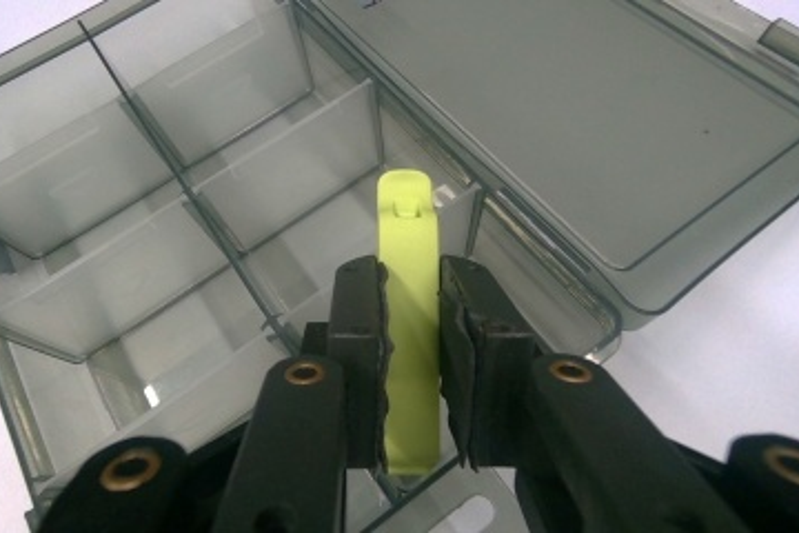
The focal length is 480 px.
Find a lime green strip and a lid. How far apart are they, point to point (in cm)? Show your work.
Lime green strip: pixel (407, 216), depth ~ 9.5 cm
Lid: pixel (651, 134), depth ~ 16.9 cm
Offset across the image ~ 10.0 cm
Depth offset = 16.9 - 9.5 = 7.4 cm
Total distance = sqrt(offset across the image**2 + depth offset**2) = sqrt(10.0**2 + 7.4**2) = 12.4 cm
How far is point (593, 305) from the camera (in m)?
0.11
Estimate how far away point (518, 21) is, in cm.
19.7
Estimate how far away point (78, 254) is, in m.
0.18
